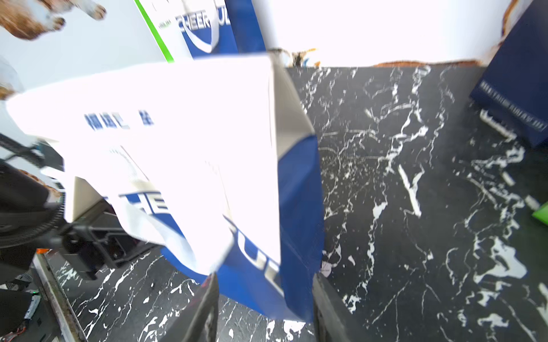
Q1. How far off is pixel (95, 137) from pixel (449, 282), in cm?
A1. ~34.6cm

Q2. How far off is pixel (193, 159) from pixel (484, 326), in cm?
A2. ~29.9cm

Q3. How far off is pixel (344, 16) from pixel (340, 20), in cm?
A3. ~1.1cm

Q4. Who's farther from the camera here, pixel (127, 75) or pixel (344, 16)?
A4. Pixel (344, 16)

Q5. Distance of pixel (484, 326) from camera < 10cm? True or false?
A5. False

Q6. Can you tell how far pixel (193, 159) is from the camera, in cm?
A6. ~9.5cm

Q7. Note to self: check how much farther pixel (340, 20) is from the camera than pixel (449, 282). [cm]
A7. ~24.0cm

